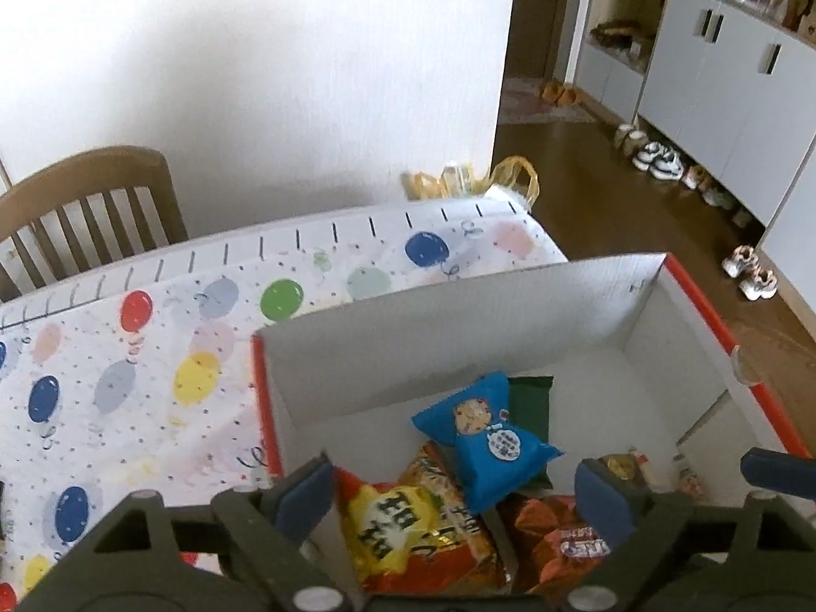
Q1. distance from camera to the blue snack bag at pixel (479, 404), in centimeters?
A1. approximately 28.2 cm

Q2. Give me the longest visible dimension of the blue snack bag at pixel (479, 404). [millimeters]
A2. approximately 61 mm

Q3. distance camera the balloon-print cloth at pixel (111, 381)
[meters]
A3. approximately 0.319 m

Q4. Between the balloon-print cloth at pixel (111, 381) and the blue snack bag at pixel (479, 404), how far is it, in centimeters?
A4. approximately 31.3 cm

